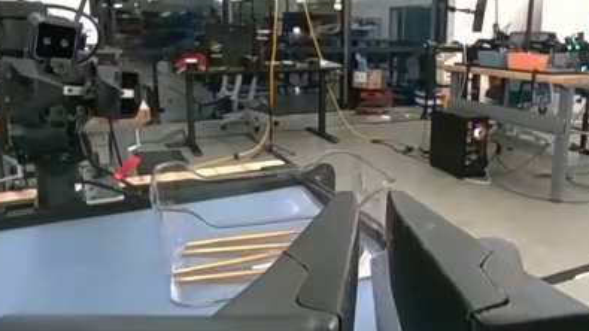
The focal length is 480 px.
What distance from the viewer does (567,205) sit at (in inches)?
110.70

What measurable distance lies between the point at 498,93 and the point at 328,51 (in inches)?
77.11

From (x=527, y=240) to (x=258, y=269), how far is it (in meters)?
2.25

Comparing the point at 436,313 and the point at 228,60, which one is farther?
the point at 228,60

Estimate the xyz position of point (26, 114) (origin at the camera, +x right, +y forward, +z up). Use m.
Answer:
(-0.326, 0.614, 0.064)

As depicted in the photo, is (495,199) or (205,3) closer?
(495,199)

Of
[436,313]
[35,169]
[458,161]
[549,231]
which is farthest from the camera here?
[458,161]

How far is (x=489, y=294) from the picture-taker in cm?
6.2

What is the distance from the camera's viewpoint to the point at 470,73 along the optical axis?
12.124 ft

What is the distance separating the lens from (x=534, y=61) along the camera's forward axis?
3148 mm

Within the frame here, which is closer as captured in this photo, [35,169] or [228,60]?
[35,169]

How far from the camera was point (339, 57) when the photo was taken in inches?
200.49

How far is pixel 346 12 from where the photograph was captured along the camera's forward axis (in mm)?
4999

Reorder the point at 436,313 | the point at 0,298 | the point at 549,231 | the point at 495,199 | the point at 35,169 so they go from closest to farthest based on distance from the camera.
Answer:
the point at 436,313, the point at 0,298, the point at 35,169, the point at 549,231, the point at 495,199

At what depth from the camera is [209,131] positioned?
14.469 ft

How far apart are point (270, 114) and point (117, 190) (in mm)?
3784

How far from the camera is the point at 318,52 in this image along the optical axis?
15.972 feet

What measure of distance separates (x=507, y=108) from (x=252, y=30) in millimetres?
2328

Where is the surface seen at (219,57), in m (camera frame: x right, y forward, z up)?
(-0.662, 4.382, 0.976)

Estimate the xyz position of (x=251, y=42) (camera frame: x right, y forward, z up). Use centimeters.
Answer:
(-38.9, 442.7, 112.8)

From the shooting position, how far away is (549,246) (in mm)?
2328

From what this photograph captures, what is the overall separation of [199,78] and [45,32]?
397.1cm

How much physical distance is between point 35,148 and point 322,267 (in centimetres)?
67.6
